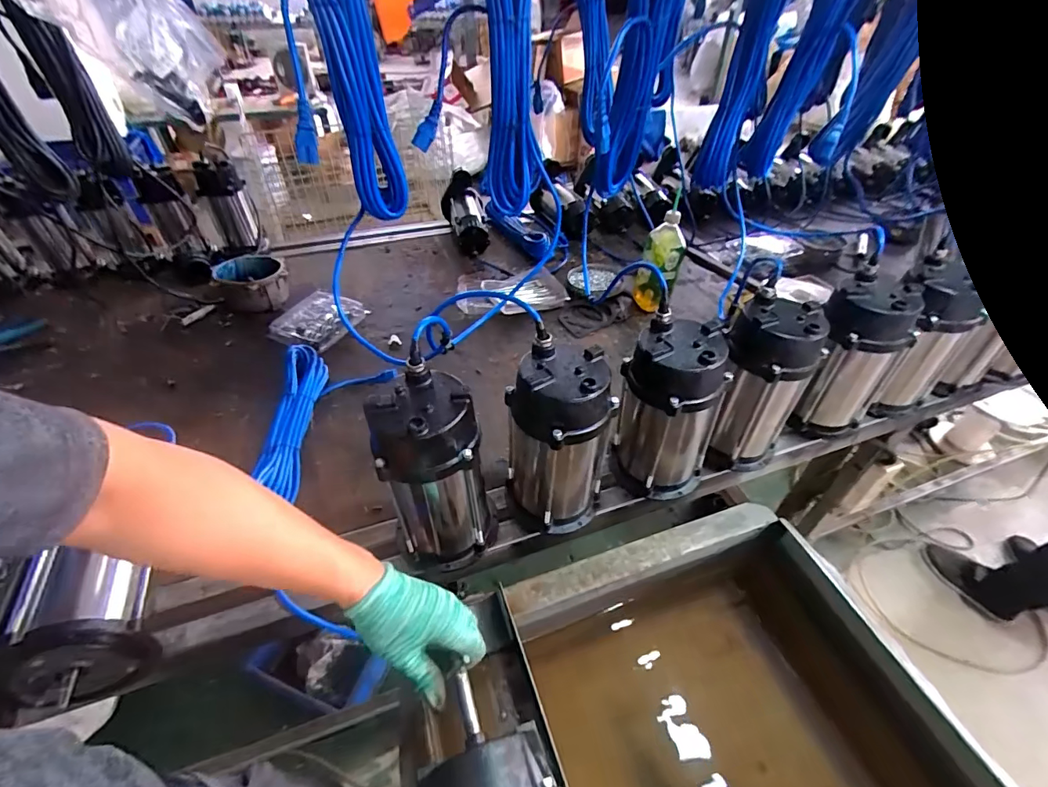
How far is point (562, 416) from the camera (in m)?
0.564
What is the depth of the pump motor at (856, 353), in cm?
75.2
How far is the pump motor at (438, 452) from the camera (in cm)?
59.0
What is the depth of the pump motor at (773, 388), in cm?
69.8
